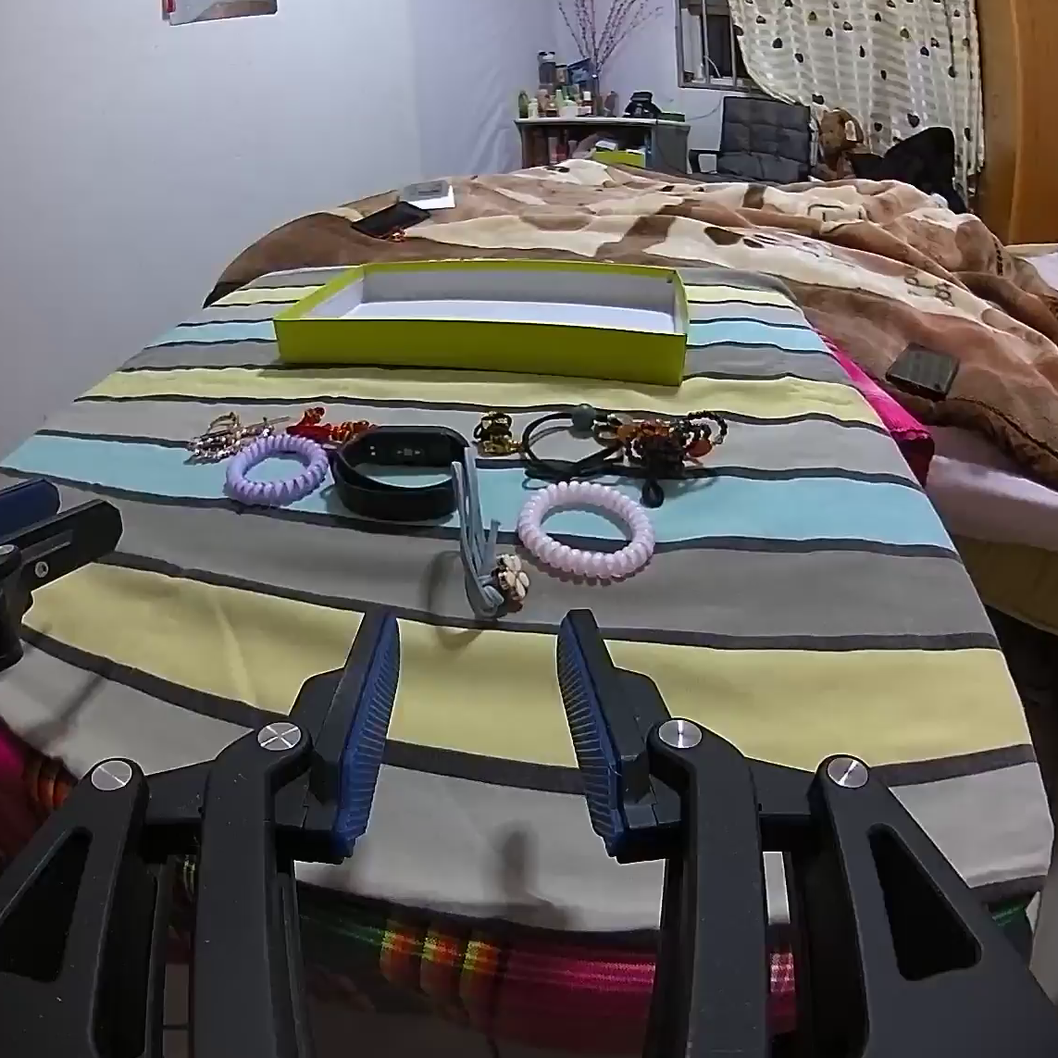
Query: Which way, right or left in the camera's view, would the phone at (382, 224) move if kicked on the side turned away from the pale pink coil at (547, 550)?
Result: Right
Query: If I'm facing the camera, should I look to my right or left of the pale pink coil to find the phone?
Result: Right
